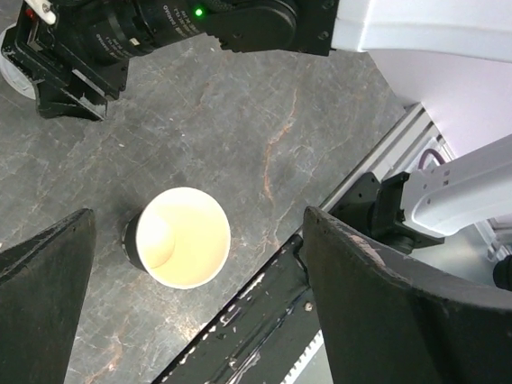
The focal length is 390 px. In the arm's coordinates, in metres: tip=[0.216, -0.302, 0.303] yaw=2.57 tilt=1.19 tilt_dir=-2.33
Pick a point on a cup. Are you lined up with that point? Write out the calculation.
Cup: at (176, 237)
Spot straight below the gripper: (82, 254)
Error right in the picture: about 0.099 m
Error up in the picture: about 0.020 m
Picture right, in the arm's axes = (cos(yaw), sin(yaw)) = (cos(2.57), sin(2.57)) = (-0.841, 0.541)
Picture up, in the arm's axes = (-sin(yaw), cos(yaw)) = (-0.541, -0.841)
Move = error right * picture right + error up * picture up = 0.099 * (-0.841, 0.541) + 0.020 * (-0.541, -0.841) = (-0.094, 0.037) m
Target = tip + move = (0.216, -0.302) + (-0.094, 0.037) = (0.122, -0.265) m
Distance to move = sqrt((-0.094)^2 + 0.037^2) = 0.101 m
Lined up (within 0.02 m)? 0.101 >= 0.02, so no
